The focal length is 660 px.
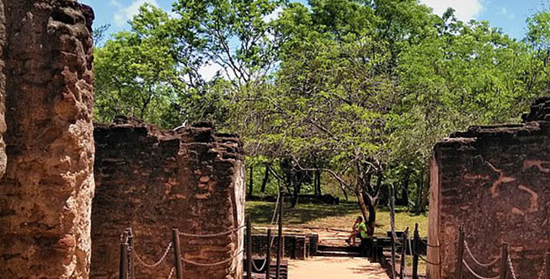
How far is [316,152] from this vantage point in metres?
25.6

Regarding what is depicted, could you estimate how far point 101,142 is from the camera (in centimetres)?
1232

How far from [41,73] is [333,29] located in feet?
110

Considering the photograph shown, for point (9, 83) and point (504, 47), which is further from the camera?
point (504, 47)

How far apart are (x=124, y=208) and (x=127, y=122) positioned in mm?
1682

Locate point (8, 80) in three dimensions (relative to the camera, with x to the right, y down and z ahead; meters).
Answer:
(-2.32, -0.51, 6.00)

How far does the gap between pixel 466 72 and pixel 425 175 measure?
6529 millimetres

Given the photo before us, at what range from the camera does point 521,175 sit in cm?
1088

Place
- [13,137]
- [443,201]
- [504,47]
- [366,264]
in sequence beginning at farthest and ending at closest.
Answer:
[504,47] > [366,264] > [443,201] > [13,137]

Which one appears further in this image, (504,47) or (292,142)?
(504,47)

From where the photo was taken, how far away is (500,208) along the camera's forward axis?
1096cm

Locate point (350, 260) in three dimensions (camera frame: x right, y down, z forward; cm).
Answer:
(275, 437, 2373)

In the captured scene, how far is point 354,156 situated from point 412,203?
13.3 meters

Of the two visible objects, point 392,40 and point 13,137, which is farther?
point 392,40

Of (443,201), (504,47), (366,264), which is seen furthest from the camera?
(504,47)

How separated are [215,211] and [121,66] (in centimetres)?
2281

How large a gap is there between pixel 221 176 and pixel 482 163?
186 inches

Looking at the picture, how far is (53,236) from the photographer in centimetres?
603

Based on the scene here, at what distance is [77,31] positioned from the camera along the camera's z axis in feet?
20.8

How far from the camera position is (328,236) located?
91.1ft

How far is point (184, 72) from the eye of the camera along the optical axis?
34.0 m

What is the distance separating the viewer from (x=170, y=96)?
35616mm

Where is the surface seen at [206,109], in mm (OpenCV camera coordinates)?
(-3180, -1411, 31549)
